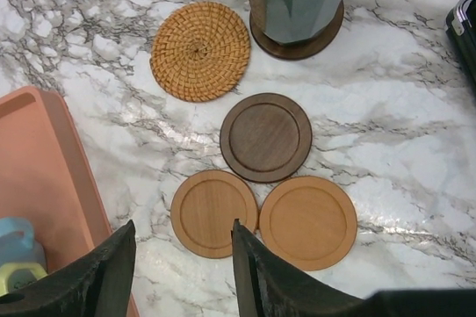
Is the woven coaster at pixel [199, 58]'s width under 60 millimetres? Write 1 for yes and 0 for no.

0

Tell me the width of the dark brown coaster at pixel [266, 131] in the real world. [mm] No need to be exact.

88

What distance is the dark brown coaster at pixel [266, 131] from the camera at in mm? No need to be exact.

340

